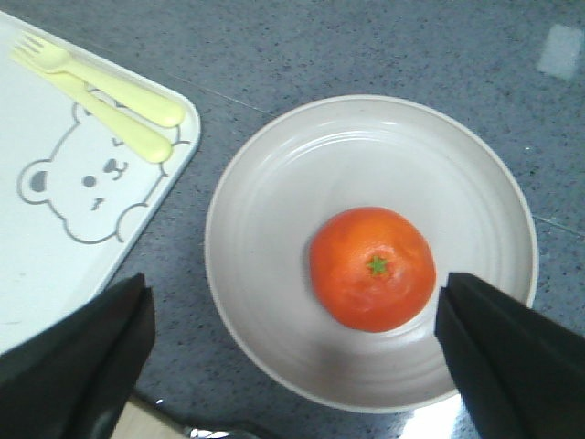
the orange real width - 6.9 centimeters.
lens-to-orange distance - 23.5 centimeters.
